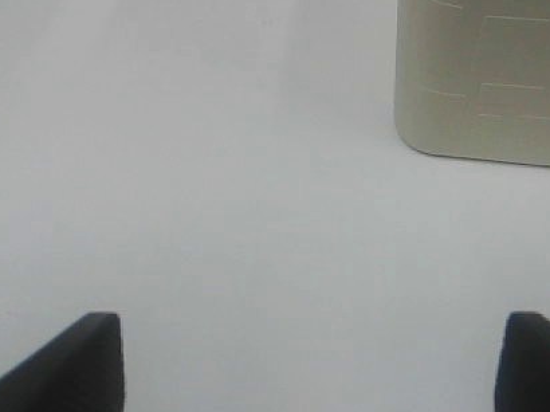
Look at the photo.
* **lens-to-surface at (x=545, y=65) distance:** 39.0cm
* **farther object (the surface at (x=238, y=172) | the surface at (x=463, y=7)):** the surface at (x=238, y=172)
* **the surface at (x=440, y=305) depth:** 41.2cm
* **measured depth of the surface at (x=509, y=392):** 11.4cm
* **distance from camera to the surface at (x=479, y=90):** 41.8cm
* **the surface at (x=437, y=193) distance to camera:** 46.3cm
